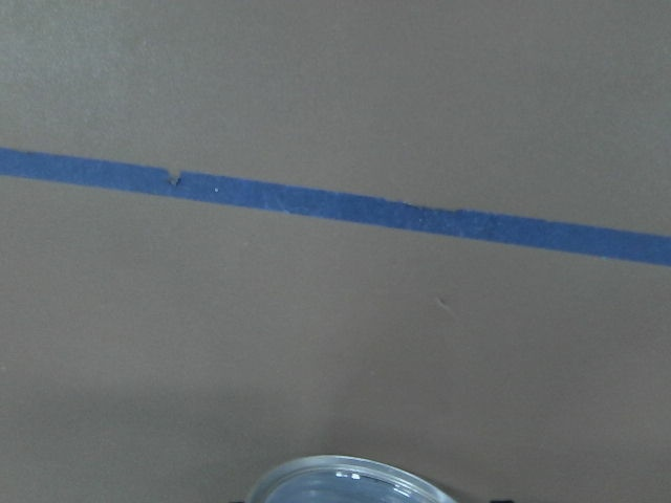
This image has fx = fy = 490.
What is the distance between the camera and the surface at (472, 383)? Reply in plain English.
Somewhere near 0.172 meters.
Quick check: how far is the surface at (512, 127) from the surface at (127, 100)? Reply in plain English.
It comes to 0.136 meters.
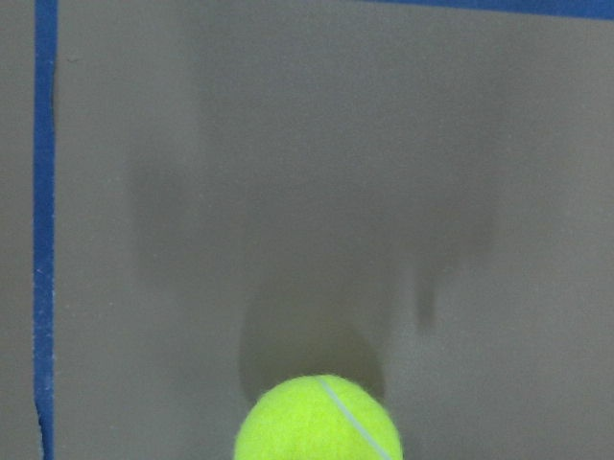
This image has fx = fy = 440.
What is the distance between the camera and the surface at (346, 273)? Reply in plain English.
Somewhere near 0.204 meters.
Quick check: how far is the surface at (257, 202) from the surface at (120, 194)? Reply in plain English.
It comes to 0.062 meters.
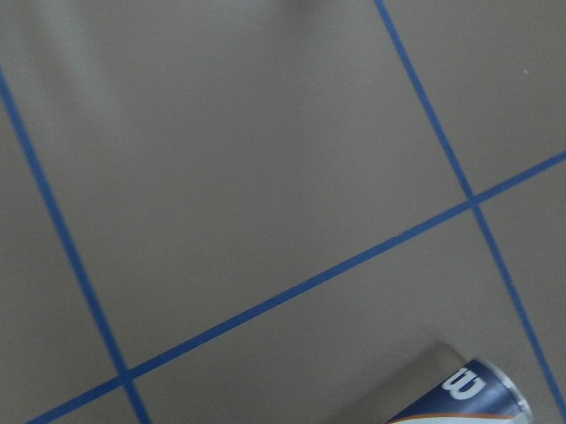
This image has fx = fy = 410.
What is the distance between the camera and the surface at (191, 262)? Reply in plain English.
Somewhere near 0.411 meters.
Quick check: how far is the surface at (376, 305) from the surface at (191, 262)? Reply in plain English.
It comes to 0.198 meters.
